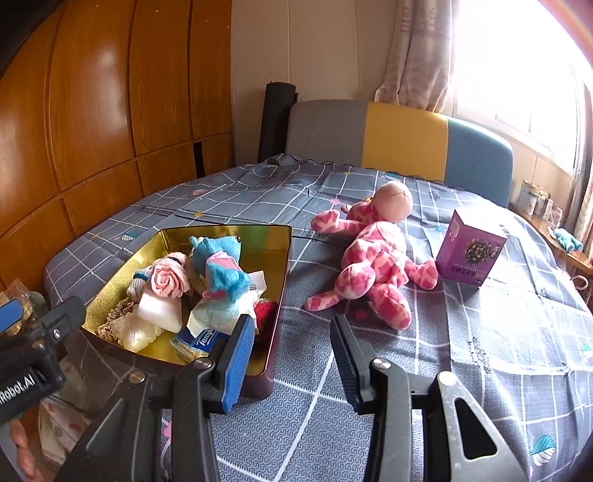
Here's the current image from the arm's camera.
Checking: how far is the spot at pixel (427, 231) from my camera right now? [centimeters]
Its depth is about 51.4 cm.
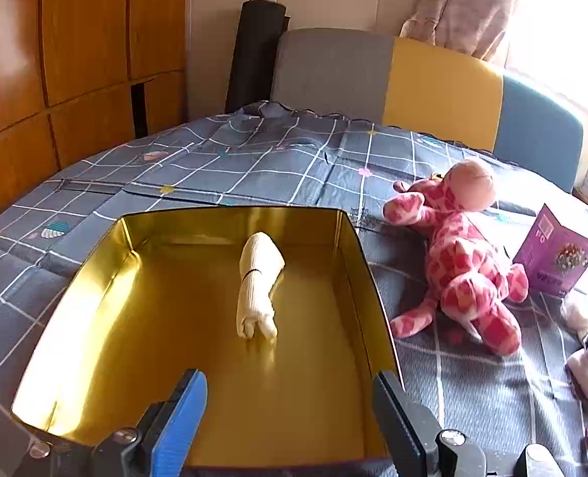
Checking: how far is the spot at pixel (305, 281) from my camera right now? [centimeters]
Its depth is about 33.1 cm.
